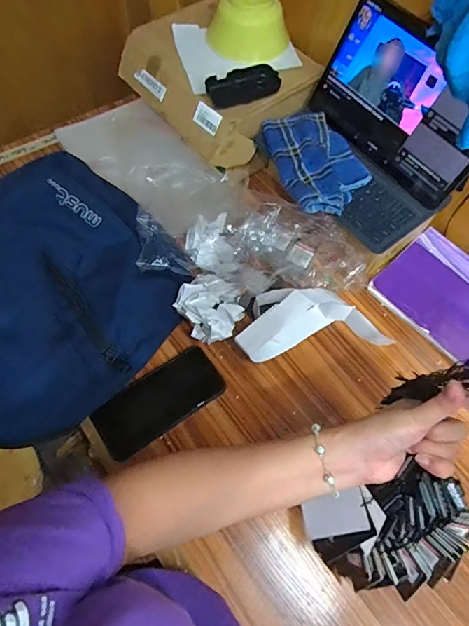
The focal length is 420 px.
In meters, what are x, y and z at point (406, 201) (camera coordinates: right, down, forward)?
(0.249, -0.161, 0.602)

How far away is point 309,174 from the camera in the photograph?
594 millimetres

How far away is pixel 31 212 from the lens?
0.598 m

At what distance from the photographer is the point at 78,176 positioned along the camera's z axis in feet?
1.978

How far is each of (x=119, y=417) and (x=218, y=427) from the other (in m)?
0.133

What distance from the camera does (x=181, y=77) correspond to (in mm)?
650

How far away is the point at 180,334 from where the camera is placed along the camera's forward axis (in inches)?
23.87

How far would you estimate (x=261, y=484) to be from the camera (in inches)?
13.82

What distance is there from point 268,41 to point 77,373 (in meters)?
0.610

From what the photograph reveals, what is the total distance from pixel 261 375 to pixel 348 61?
0.475 m

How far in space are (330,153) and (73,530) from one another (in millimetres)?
570

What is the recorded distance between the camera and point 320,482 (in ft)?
1.170

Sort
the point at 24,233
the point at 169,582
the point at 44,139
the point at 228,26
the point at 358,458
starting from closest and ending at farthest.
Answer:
the point at 358,458, the point at 169,582, the point at 24,233, the point at 228,26, the point at 44,139

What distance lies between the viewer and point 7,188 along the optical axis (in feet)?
1.988

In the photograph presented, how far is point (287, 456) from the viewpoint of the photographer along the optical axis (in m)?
0.354

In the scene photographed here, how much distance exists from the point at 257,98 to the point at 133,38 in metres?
0.251

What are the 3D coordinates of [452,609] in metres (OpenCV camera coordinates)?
(0.248, 0.336, 0.473)

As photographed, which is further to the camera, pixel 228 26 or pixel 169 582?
pixel 228 26

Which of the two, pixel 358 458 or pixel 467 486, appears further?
pixel 467 486

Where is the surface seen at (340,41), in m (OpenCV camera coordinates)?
(0.155, -0.397, 0.609)

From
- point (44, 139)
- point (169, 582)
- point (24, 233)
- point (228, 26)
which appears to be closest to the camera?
point (169, 582)

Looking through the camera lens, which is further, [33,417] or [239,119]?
[239,119]

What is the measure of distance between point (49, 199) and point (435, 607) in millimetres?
709
